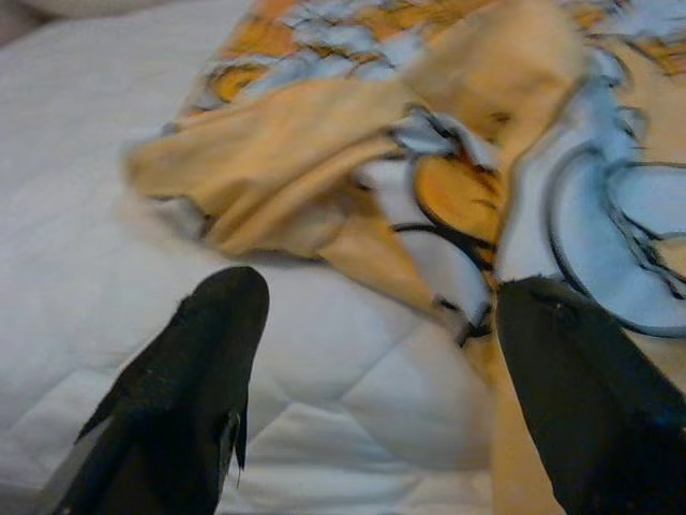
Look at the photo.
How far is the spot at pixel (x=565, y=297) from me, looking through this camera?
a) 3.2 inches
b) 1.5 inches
a) 3.2 inches
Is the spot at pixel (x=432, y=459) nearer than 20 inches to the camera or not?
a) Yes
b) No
a) Yes
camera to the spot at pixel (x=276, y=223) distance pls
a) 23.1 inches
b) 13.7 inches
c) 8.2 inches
b) 13.7 inches
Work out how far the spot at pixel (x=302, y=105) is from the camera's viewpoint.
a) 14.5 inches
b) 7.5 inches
a) 14.5 inches
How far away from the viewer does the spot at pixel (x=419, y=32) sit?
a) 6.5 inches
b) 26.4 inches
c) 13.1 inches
b) 26.4 inches
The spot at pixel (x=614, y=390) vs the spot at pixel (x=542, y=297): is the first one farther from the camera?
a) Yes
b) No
b) No
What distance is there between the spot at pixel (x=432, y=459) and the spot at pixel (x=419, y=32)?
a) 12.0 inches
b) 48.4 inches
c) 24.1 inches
c) 24.1 inches
